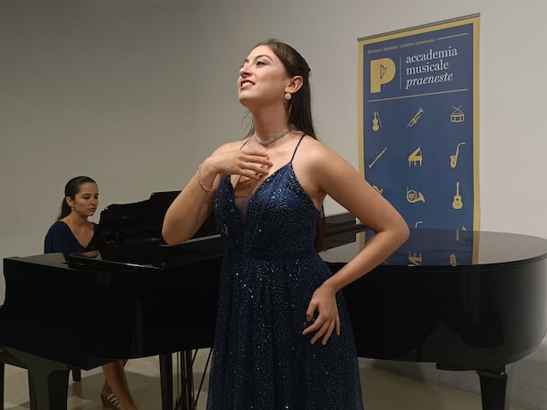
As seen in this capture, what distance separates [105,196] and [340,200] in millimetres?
4253

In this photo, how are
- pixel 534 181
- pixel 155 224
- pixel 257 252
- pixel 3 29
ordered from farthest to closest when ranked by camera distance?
pixel 3 29
pixel 534 181
pixel 155 224
pixel 257 252

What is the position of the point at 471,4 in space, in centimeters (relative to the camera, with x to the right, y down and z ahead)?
(104, -106, 323)

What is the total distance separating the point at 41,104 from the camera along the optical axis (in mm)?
5204

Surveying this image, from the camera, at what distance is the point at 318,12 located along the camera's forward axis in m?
4.01

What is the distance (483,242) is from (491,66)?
1112 millimetres

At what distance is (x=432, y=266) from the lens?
2.00 metres

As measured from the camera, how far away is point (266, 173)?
153cm

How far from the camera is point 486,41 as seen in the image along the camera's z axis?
318 cm

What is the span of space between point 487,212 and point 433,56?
0.91 metres

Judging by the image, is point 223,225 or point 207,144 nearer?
point 223,225

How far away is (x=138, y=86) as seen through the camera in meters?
5.46

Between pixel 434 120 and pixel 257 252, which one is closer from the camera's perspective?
pixel 257 252

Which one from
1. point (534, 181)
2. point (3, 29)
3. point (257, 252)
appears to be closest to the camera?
point (257, 252)

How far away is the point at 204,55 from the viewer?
5.02 metres

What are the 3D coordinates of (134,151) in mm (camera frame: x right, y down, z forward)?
(-1261, -486, 5510)

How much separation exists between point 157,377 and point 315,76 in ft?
7.12

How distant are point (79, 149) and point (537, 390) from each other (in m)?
4.04

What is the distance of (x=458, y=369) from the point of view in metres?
2.04

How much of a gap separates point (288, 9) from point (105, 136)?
2.13 meters

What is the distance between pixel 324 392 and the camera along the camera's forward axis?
60.7 inches

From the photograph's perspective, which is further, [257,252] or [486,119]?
[486,119]

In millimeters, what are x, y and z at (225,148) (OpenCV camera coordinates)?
(-133, -156, 1685)
